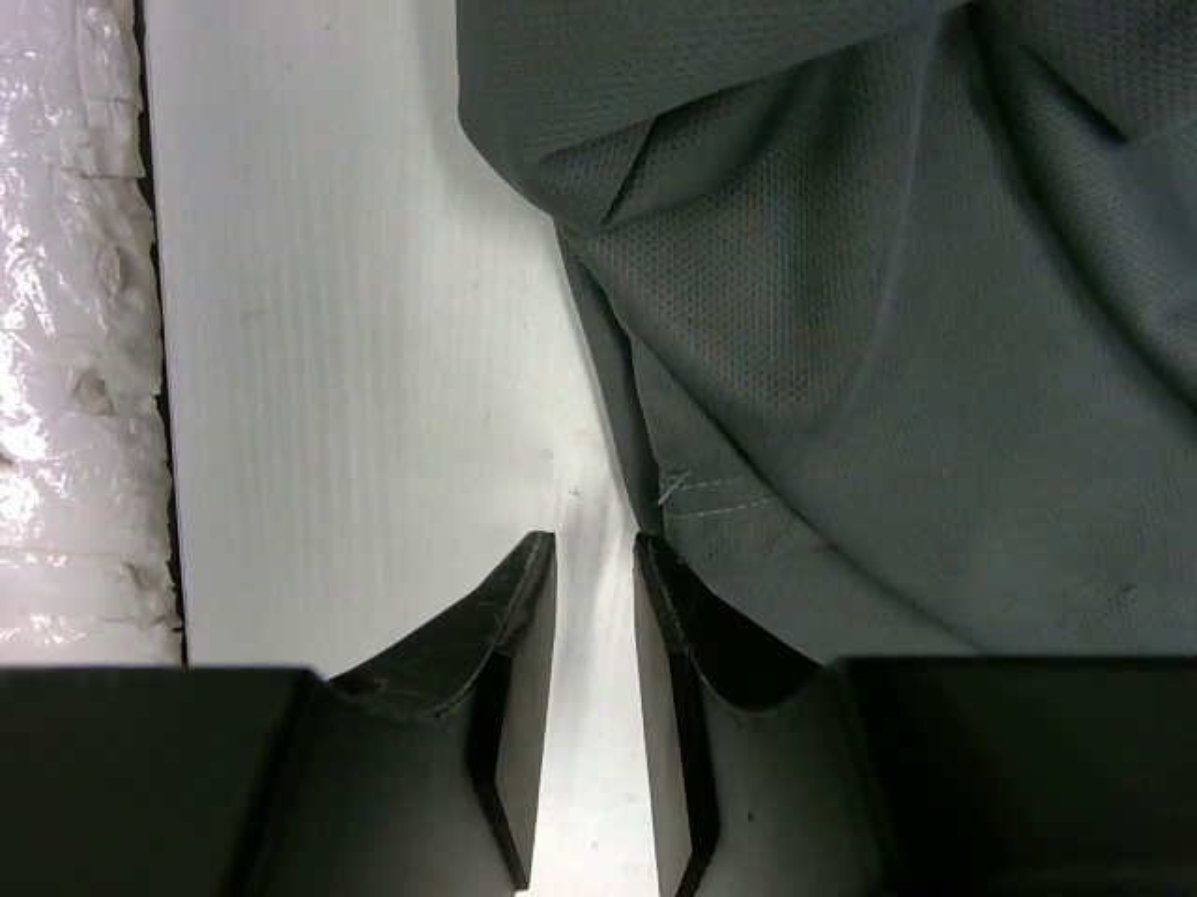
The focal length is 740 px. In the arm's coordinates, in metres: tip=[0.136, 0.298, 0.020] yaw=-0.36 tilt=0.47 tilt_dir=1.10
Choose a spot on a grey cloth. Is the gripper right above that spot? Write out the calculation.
Grey cloth: at (879, 238)
Going straight down, the gripper lands at: (588, 505)
Error right in the image ≈ 0.053 m
Error up in the image ≈ 0.060 m
Image right, in the arm's axes = (cos(yaw), sin(yaw)) = (cos(-0.36), sin(-0.36)) = (0.936, -0.352)
Image up, in the arm's axes = (-sin(yaw), cos(yaw)) = (0.352, 0.936)
Move = error right * image right + error up * image up = 0.053 * (0.936, -0.352) + 0.060 * (0.352, 0.936) = (0.071, 0.038) m
Goal = tip + move = (0.136, 0.298) + (0.071, 0.038) = (0.207, 0.336) m
Distance to move = sqrt(0.071^2 + 0.038^2) = 0.081 m
Lined up (within 0.02 m)? 0.081 >= 0.02, so no
